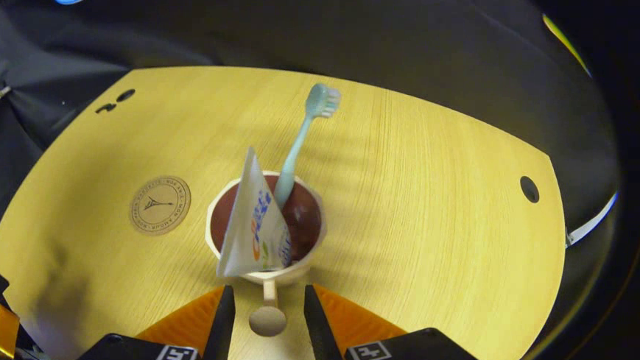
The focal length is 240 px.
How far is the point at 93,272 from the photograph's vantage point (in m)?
0.166

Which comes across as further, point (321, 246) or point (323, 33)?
point (323, 33)

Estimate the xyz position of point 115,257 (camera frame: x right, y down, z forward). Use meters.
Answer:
(-0.231, 0.106, 0.185)

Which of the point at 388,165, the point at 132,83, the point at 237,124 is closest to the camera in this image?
the point at 388,165

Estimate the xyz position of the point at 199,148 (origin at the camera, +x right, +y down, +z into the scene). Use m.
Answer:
(-0.161, -0.050, 0.289)

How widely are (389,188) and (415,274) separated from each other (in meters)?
0.111

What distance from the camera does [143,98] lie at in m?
0.372

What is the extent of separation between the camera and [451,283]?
0.201m

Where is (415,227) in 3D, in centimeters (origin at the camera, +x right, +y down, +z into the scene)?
(10.6, 5.6, 23.8)

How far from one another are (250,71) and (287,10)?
180 mm

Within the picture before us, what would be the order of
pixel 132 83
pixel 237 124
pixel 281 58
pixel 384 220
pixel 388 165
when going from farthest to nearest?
pixel 132 83, pixel 281 58, pixel 237 124, pixel 388 165, pixel 384 220

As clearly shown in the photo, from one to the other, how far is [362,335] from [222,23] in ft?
1.505

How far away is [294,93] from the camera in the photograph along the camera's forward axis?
14.13 inches

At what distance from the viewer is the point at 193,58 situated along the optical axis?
395 mm

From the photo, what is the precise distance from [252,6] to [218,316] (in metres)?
0.403

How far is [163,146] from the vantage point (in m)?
0.290

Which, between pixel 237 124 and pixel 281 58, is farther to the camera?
pixel 281 58

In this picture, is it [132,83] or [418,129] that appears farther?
[132,83]

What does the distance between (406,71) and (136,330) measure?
0.522 m

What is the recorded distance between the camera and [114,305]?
15.0 centimetres

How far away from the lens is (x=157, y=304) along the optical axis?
0.165 metres

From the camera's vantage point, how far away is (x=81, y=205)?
8.52 inches

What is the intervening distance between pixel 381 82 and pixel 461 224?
0.274 meters
